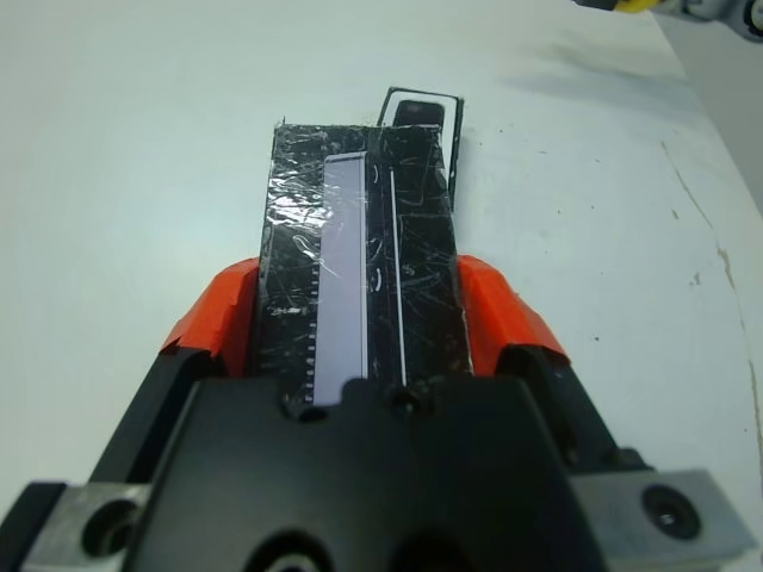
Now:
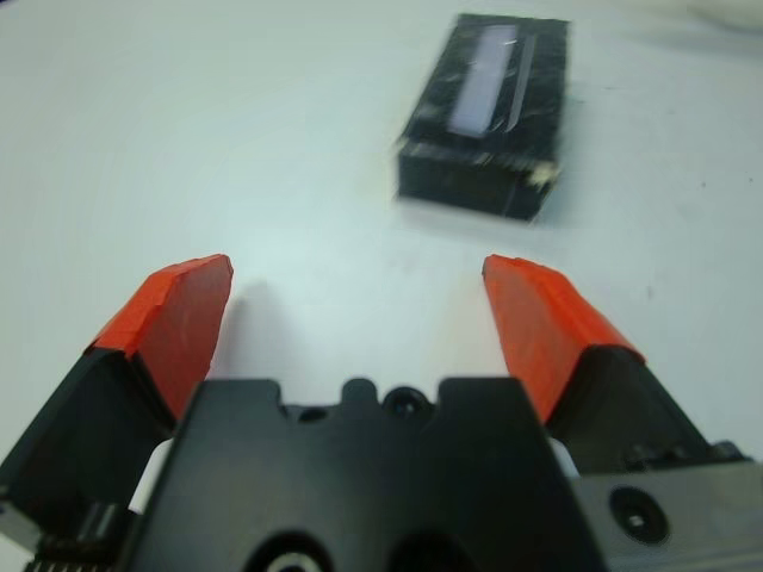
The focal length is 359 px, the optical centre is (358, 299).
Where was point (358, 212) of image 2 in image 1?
hidden
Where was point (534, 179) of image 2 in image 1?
moved
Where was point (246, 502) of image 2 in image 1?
on the gripper
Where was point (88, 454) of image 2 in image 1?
on the gripper
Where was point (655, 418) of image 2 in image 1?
on the gripper
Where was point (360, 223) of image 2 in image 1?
hidden
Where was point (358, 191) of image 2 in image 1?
hidden
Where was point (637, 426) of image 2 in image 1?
on the gripper
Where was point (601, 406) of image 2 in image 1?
on the gripper
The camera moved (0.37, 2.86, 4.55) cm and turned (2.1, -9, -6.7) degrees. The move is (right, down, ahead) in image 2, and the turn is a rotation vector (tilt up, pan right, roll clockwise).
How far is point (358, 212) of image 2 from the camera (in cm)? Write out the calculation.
In image 1: hidden, so can't triangulate
Estimated depth ≈ 16.7 cm
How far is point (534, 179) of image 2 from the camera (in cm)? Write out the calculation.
In image 1: it moved, so can't triangulate
Estimated depth ≈ 13.9 cm
